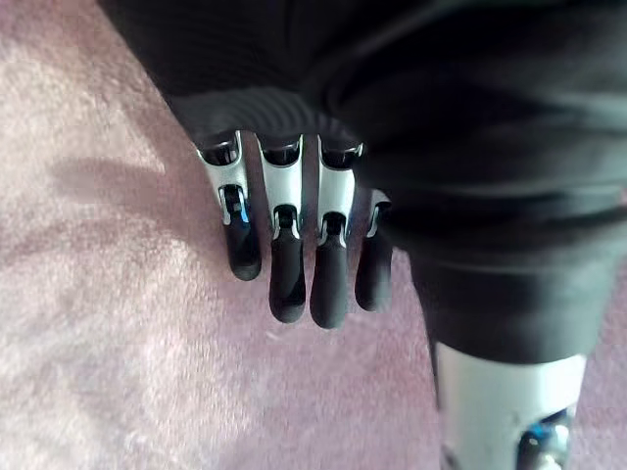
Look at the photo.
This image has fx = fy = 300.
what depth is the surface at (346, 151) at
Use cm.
9.8 centimetres
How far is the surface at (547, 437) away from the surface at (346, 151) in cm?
9.1 centimetres
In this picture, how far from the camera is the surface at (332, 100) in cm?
6.7 centimetres
